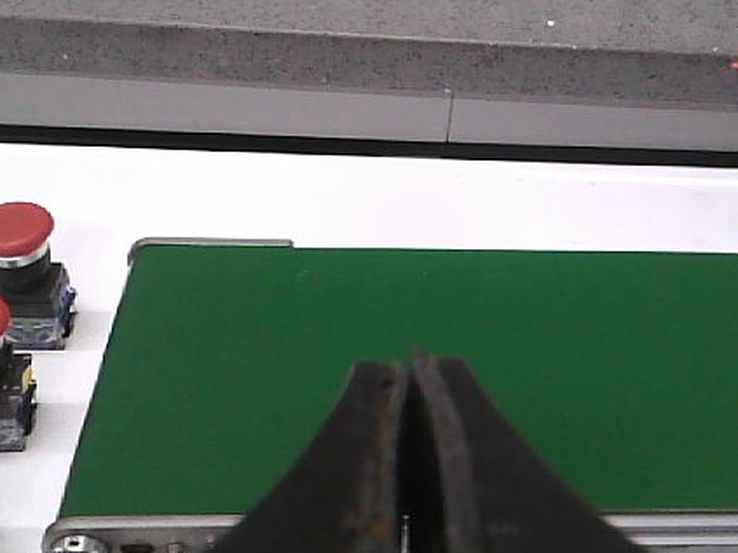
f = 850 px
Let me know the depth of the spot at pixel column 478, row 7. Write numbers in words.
fifty-nine centimetres
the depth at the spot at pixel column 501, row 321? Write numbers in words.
forty centimetres
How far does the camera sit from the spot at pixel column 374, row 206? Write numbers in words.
fifty-seven centimetres
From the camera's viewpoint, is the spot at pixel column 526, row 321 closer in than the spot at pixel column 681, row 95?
yep
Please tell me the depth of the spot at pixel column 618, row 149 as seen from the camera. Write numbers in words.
sixty-two centimetres
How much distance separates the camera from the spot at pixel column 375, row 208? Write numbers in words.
fifty-seven centimetres
